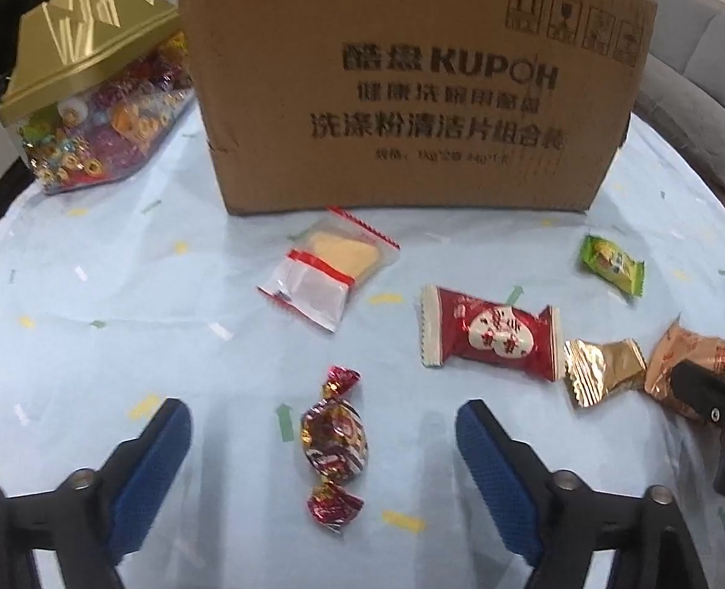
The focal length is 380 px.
Find the depth of the brown cardboard box at (406, 69). Reply in plain English. 14.2 cm from the camera.
Work out how far the red twist-wrapped candy at (333, 439) is from the brown cardboard box at (406, 69). Reply in plain English. Estimated: 14.9 cm.
Given the red packet at (489, 332) and the red twist-wrapped candy at (333, 439), return the one closer to the camera. Reply in plain English. That would be the red twist-wrapped candy.
I'm trying to tell which is farther from the camera, the yellow cake at (330, 268) or the point at (322, 3). Reply in plain English. The yellow cake at (330, 268), I'd say.
I wonder if the point at (86, 264) is further away from the camera than the point at (312, 14). (yes/no) Yes.
Depth-wise, the point at (607, 155) or the point at (230, 503): which comes first? Reply in plain English. It looks like the point at (230, 503) is nearer.
